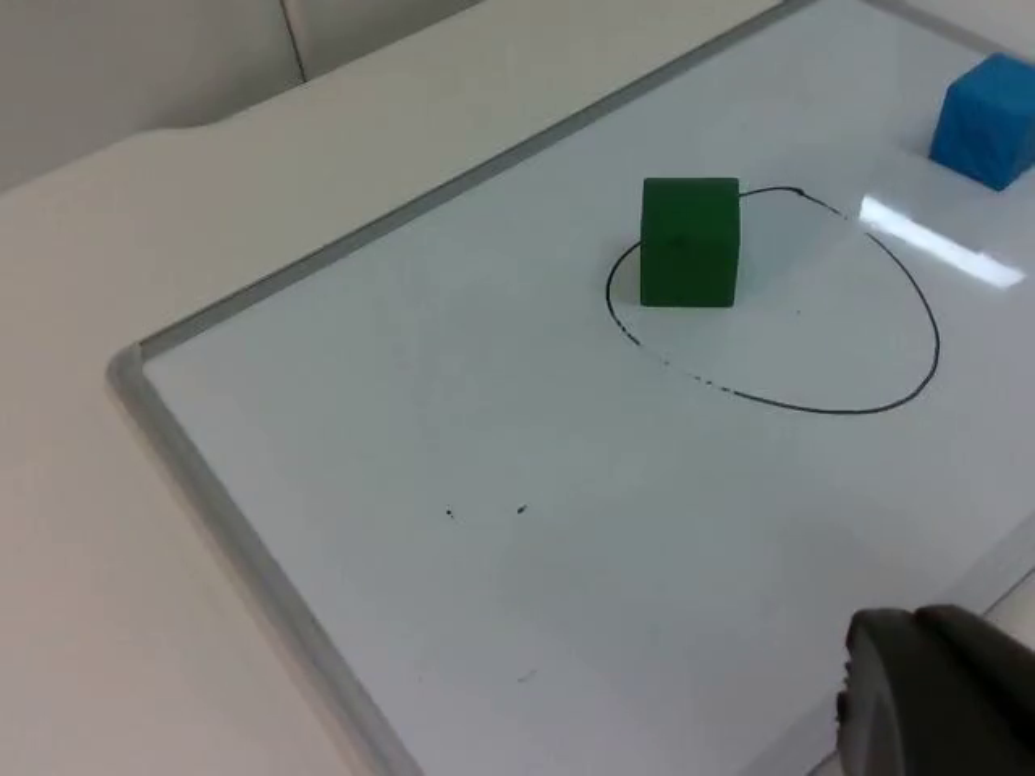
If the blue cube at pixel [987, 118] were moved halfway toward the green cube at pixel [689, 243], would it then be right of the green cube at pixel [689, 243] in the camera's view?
yes
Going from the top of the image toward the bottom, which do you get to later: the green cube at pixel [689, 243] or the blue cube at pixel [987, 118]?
the green cube
